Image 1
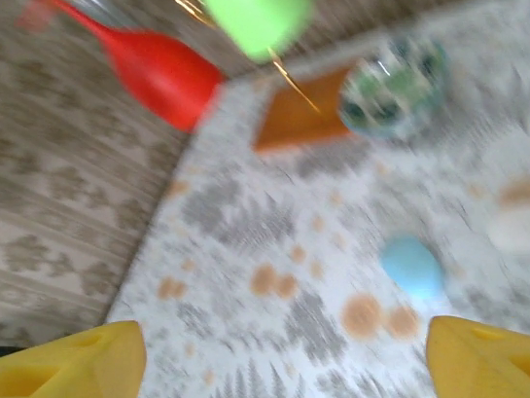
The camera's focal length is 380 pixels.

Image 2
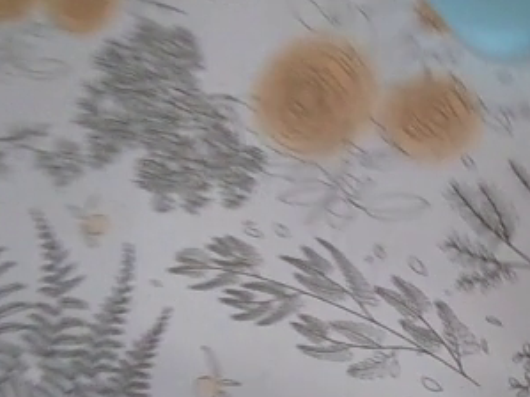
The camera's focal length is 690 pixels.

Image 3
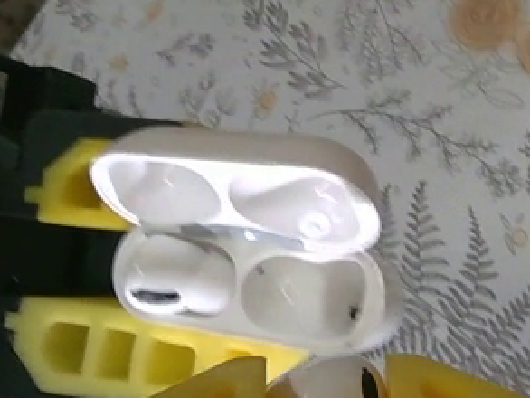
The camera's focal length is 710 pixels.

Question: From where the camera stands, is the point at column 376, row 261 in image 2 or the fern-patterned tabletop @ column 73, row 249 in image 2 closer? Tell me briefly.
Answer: The closer one is the point at column 376, row 261 in image 2.

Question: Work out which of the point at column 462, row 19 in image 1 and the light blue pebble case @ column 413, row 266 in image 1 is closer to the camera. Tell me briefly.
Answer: Should be the light blue pebble case @ column 413, row 266 in image 1.

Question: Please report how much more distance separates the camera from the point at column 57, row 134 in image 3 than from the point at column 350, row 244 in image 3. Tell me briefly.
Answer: It's 34 millimetres deeper.

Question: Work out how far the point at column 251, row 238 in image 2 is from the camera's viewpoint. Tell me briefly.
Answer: Depth: 238 millimetres.

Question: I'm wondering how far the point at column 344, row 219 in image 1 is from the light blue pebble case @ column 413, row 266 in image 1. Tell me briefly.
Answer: That's roughly 121 millimetres.

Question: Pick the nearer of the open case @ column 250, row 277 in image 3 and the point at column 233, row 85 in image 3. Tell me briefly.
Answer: The closer one is the open case @ column 250, row 277 in image 3.

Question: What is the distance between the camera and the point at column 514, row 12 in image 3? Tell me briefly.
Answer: Somewhere near 340 millimetres.

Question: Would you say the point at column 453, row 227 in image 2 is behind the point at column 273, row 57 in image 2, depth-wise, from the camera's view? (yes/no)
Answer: no

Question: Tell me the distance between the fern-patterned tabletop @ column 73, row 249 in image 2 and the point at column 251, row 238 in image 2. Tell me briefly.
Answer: I get 70 millimetres.

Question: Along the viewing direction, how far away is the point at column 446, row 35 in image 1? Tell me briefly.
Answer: Its depth is about 445 millimetres.

